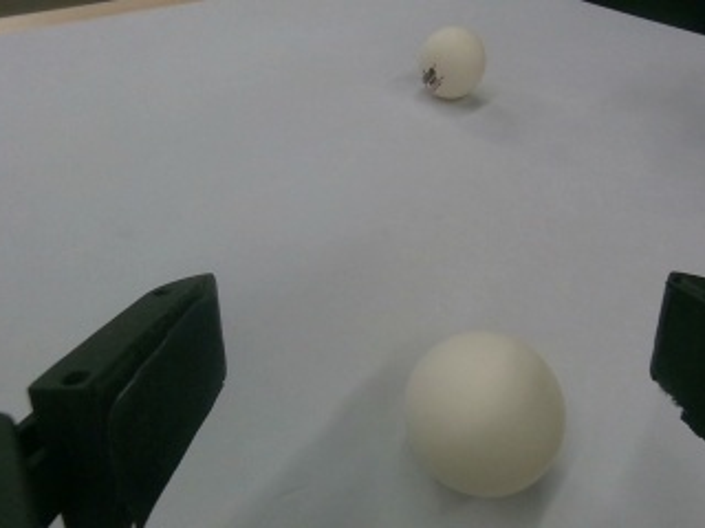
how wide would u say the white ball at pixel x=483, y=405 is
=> About 3.7 cm.
